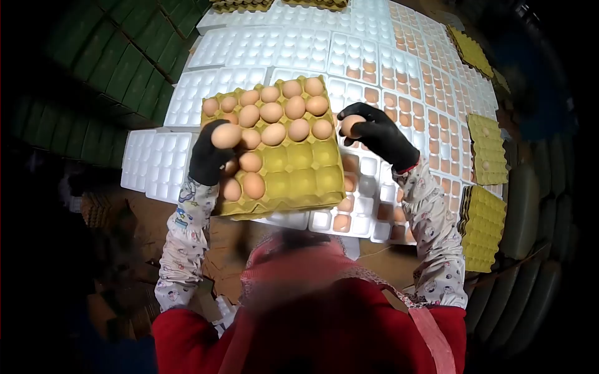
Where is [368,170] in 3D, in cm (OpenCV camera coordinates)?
(21.8, -3.2, 53.2)

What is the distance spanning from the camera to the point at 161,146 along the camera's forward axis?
1.852 feet

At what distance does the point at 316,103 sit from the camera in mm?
364

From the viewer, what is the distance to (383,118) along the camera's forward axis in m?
0.266

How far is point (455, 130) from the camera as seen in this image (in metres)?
0.537

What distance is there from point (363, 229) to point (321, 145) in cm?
30.3

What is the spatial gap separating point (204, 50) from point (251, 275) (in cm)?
82.7

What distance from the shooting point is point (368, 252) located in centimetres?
132.7

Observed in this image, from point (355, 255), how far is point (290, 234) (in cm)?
19.4

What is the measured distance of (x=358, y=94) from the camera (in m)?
0.555

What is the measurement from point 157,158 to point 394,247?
65.27 inches

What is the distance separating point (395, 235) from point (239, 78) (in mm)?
733

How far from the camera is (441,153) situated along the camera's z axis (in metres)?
0.518

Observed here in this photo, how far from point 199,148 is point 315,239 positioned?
355mm

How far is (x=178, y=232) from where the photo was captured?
0.267 meters

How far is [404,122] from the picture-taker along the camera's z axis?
557mm

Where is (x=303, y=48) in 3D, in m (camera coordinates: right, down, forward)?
(0.034, -0.491, 0.581)

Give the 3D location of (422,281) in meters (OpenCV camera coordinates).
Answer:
(0.218, 0.170, 0.237)
